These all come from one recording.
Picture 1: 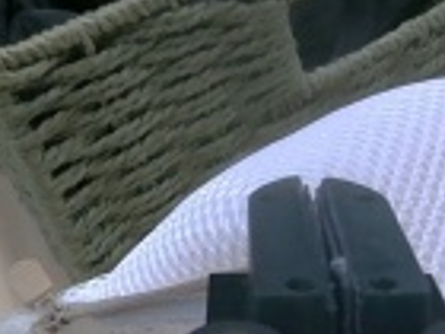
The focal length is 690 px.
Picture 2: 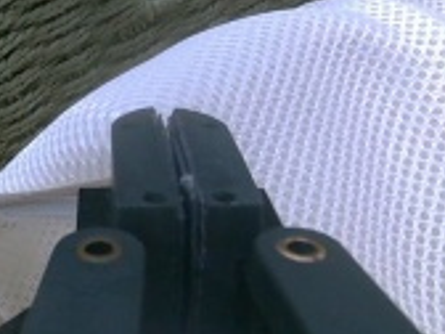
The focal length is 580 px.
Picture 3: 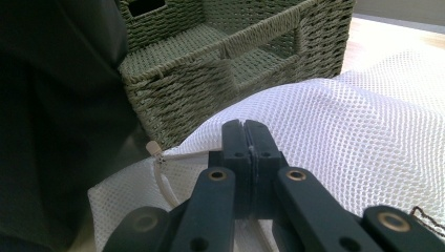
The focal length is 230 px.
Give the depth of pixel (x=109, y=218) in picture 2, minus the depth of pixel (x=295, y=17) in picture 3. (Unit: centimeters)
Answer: -12.7 cm
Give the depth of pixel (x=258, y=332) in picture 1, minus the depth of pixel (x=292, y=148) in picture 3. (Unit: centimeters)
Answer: -6.5 cm
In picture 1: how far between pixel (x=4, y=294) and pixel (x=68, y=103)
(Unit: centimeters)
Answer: 12.4 cm
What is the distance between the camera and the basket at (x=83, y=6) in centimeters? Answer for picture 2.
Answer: 19.8 cm
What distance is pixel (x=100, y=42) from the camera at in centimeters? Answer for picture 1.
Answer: 19.1 cm
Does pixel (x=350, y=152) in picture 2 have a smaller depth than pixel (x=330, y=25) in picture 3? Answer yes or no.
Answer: Yes
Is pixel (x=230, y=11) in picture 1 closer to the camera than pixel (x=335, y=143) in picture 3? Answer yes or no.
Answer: No
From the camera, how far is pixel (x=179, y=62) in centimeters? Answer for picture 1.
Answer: 20.6 cm
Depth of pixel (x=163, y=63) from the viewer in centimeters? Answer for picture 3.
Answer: 17.6 cm
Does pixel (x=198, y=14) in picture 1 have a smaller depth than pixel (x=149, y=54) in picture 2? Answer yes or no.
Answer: Yes
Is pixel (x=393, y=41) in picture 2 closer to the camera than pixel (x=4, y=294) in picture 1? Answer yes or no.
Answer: Yes
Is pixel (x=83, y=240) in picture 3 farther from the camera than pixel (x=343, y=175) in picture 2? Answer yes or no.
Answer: Yes
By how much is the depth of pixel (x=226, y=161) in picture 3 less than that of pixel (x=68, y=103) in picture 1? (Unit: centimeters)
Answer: 11.6 cm
